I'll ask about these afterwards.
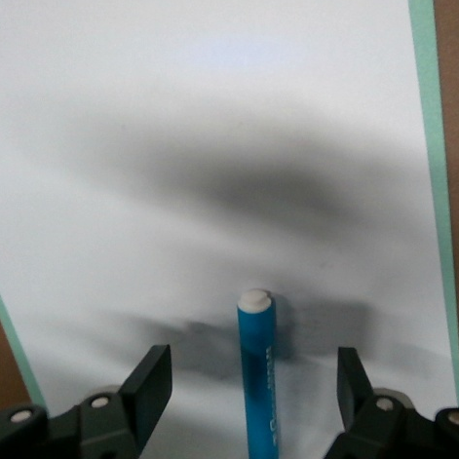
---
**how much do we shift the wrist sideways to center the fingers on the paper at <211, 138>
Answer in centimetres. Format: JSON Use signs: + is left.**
{"left_cm": 1.9}

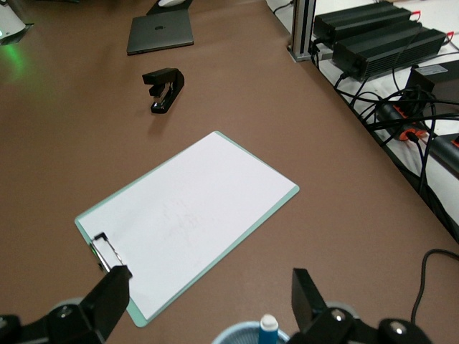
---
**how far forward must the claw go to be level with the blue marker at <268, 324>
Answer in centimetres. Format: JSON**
{"answer_cm": 5.2}

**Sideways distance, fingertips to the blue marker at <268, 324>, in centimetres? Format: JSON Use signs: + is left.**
{"left_cm": -4.2}

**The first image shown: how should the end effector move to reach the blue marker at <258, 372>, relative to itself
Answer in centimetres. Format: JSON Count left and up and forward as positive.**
{"left_cm": 0.0, "up_cm": -0.9, "forward_cm": 0.9}

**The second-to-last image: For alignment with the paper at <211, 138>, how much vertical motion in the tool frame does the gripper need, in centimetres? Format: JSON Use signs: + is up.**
{"up_cm": 9.7}

